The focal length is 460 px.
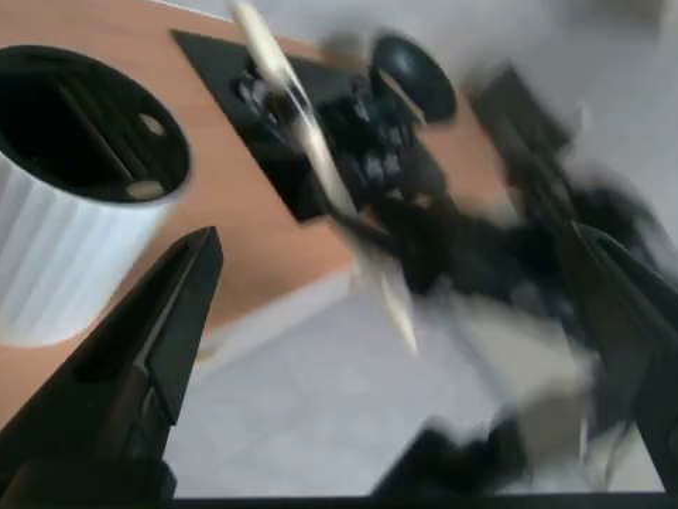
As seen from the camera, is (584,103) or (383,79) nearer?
(383,79)

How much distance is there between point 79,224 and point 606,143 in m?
2.061

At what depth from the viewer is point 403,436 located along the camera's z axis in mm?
1939

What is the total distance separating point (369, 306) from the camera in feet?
6.931

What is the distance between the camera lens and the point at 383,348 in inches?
82.19

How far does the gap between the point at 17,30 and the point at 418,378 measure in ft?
6.607

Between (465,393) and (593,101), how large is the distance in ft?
5.214

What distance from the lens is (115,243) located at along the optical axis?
33.5 centimetres

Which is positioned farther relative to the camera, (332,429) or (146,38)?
(332,429)

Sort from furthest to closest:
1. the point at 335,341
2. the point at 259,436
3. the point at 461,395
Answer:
the point at 461,395 → the point at 335,341 → the point at 259,436

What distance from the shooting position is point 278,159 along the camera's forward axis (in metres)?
0.835

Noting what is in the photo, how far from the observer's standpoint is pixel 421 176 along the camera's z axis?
111.1 cm

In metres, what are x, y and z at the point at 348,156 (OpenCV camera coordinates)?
(0.018, -0.204, 0.954)

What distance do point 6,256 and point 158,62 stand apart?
53.2 centimetres

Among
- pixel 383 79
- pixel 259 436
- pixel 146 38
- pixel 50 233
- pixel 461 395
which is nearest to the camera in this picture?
pixel 50 233

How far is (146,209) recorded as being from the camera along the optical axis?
0.314 m

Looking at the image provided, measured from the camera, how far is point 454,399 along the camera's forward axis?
2.386 meters

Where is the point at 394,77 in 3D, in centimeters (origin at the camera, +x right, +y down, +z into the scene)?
(14.1, -45.1, 116.4)

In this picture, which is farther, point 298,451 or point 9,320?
point 298,451

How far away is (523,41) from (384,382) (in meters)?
1.527

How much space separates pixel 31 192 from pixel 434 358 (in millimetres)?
2261

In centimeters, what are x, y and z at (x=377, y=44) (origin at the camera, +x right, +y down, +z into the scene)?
(9.1, -49.6, 108.3)

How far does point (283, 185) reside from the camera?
800 millimetres
